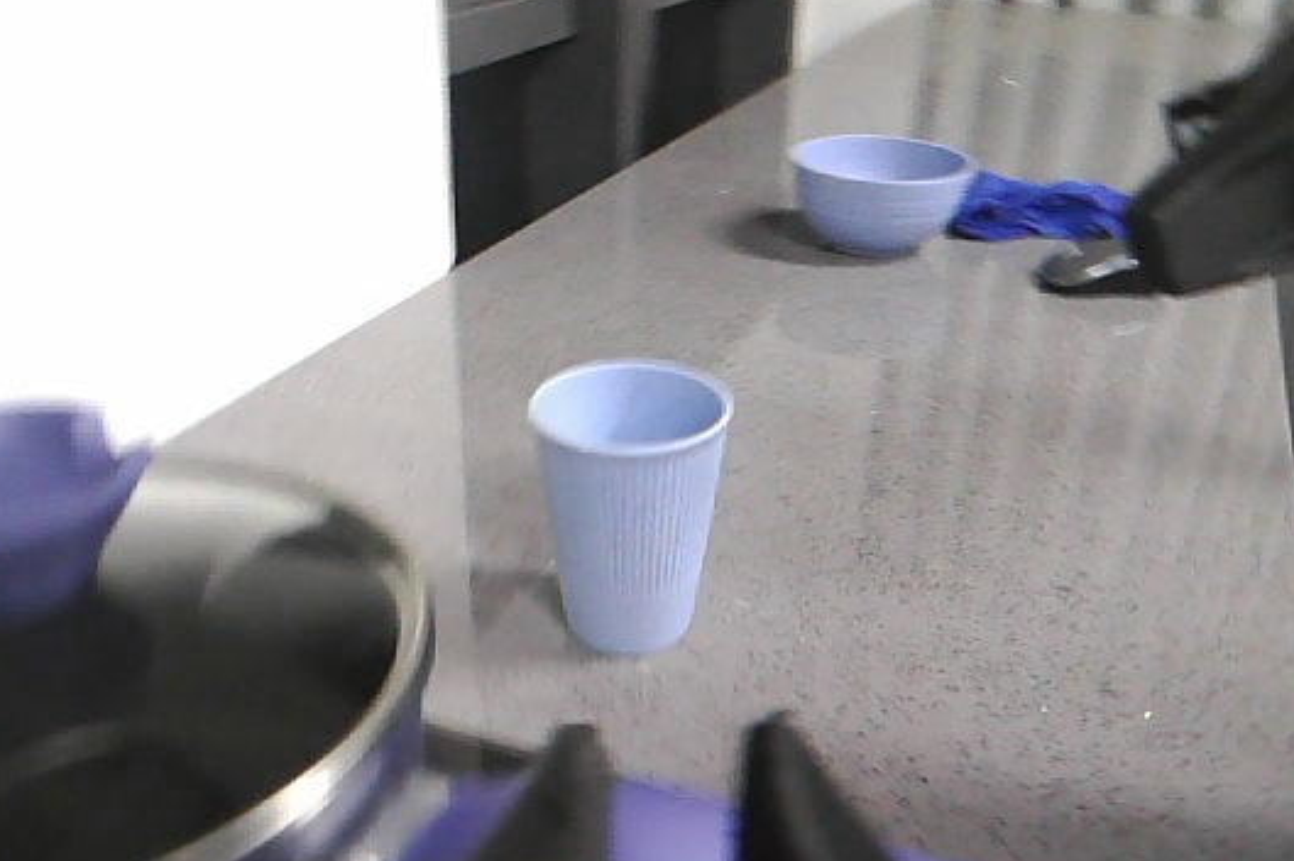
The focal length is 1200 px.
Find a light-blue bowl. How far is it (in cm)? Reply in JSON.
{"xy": [879, 189], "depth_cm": 93.3}
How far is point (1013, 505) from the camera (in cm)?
64.5
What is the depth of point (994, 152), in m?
1.355
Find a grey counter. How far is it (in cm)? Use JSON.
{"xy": [994, 492], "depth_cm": 65.5}
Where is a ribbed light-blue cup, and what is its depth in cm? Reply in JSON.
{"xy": [624, 502], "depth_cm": 47.9}
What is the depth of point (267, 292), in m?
0.744
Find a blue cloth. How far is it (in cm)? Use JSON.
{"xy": [1043, 204], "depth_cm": 107.6}
